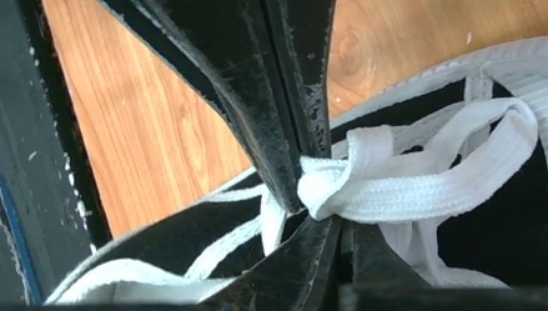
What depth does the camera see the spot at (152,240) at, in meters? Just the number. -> 0.180
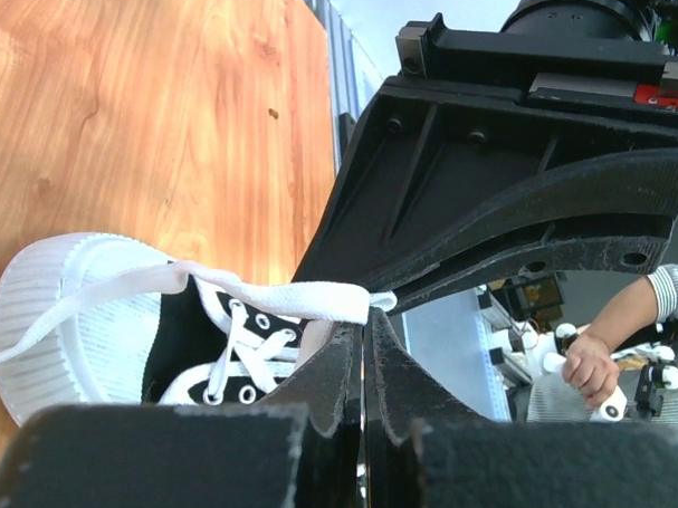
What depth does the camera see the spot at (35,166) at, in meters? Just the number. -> 0.223
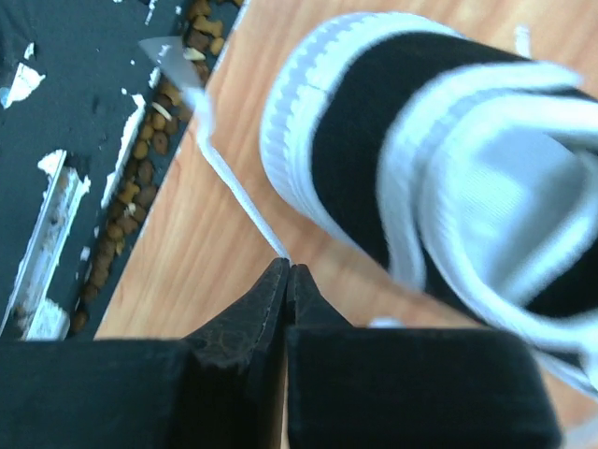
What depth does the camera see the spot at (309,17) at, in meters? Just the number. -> 0.141
